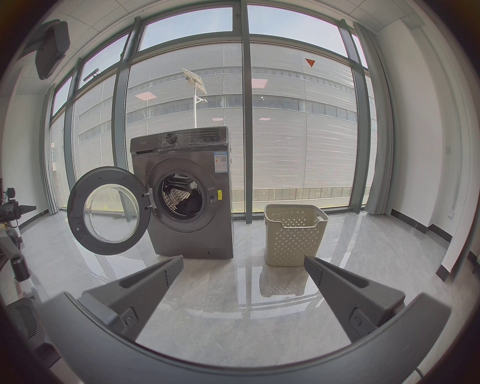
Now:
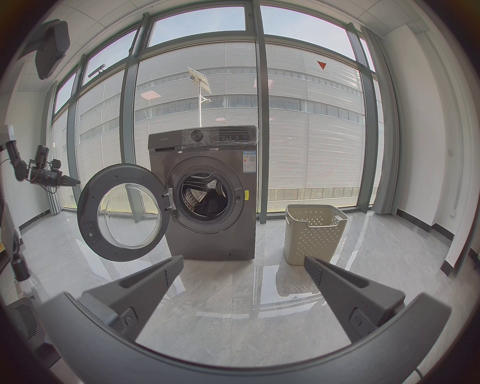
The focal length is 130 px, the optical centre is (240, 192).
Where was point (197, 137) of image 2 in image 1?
[171, 139]
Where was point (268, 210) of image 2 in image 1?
[258, 210]
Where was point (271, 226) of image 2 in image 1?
[256, 226]
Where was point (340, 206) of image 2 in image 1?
[332, 206]
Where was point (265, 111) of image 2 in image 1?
[248, 111]
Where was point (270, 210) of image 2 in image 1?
[259, 210]
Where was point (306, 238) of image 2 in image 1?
[283, 238]
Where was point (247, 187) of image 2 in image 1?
[220, 187]
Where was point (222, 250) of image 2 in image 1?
[201, 249]
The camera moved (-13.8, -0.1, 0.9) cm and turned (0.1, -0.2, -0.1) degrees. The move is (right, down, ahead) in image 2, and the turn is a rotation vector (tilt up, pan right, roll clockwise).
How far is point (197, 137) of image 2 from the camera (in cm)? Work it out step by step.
In image 1: (171, 139)
Lens distortion: too large to triangulate
Estimated depth ≈ 58.2 cm
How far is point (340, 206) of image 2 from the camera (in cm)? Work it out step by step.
In image 1: (332, 206)
Lens distortion: too large to triangulate
Estimated depth ≈ 144.6 cm
